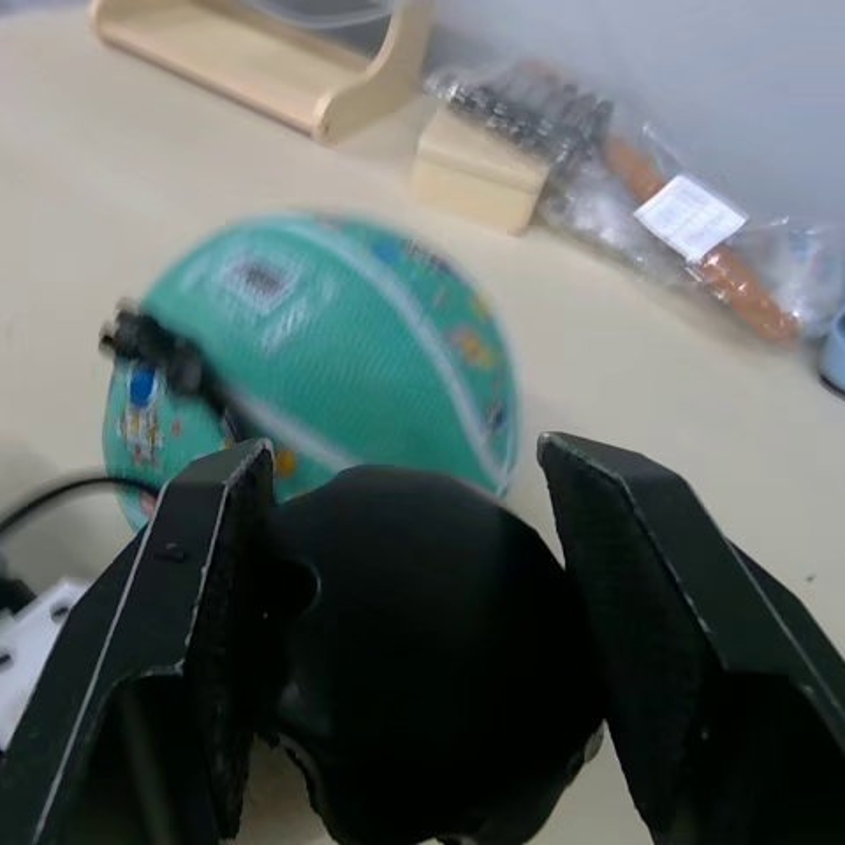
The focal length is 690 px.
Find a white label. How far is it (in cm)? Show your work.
Pixel: (683, 215)
Endpoints: (658, 192), (720, 241)
Size in the image = sqrt((720 - 658)^2 + (241 - 192)^2) = 79 px
True size ≈ 6.0 cm
Depth = focal length * true size / size in the image = 690 * 6.0 / 79 = 52.4 cm
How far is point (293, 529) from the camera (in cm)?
8.1
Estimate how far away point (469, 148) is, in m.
0.543
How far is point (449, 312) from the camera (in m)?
0.248
